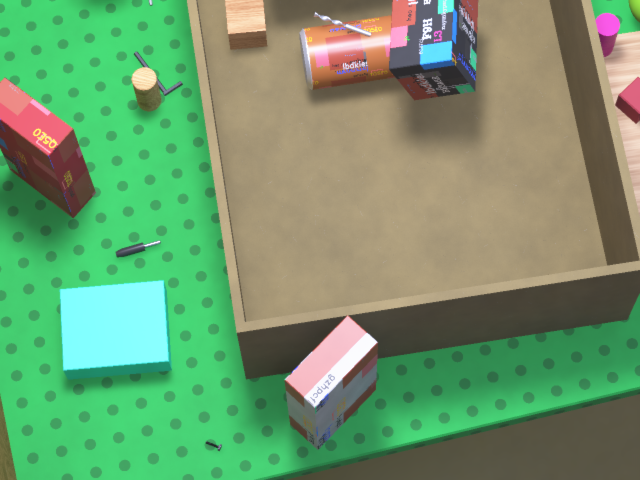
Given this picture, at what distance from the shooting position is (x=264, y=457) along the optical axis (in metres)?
1.97

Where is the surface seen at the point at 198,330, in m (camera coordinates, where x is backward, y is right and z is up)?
(-2.019, -0.126, -0.094)

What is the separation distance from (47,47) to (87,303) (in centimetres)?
31.3

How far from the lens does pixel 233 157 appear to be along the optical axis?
2078mm

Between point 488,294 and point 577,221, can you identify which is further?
point 577,221

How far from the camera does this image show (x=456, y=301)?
6.092 feet

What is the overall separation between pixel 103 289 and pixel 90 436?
0.15 meters

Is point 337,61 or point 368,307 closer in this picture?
point 368,307

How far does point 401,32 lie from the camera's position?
1975 mm

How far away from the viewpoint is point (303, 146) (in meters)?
2.08

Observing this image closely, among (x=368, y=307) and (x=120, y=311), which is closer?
(x=368, y=307)

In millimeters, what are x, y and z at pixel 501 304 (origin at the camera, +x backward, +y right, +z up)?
(-1890, 177, -63)

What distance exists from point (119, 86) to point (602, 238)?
0.55 m

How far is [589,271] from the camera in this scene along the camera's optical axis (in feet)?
6.08

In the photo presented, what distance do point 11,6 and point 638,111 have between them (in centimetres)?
69.4

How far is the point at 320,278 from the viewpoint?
2032 mm

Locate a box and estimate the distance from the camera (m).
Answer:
[115,330], 1.981 m

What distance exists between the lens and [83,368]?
1.97m
